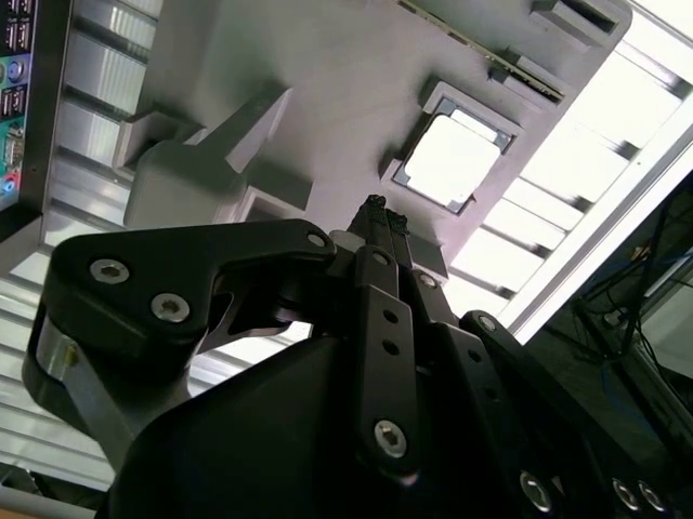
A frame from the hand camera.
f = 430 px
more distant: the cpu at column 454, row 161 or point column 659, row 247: Point column 659, row 247.
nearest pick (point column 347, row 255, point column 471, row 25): Point column 347, row 255.
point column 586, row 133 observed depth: 10 inches.
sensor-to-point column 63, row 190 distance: 11 inches.
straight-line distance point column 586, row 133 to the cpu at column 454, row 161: 3 inches.
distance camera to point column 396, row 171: 10 inches.
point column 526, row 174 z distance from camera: 10 inches.
